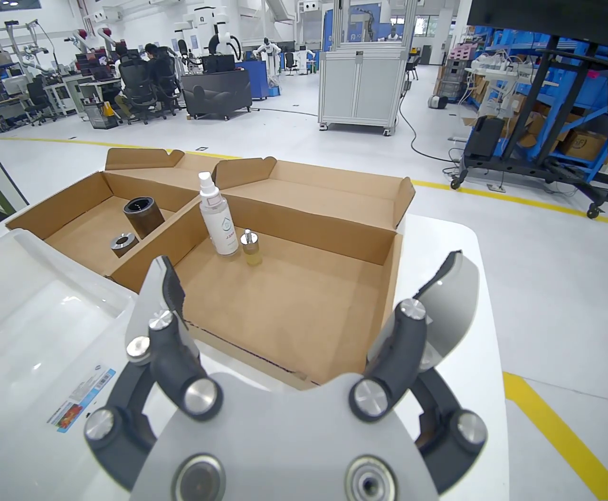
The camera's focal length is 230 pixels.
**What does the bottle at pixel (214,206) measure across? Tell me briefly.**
About 3.9 cm across.

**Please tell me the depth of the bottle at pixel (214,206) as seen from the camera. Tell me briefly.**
Approximately 32.2 cm.

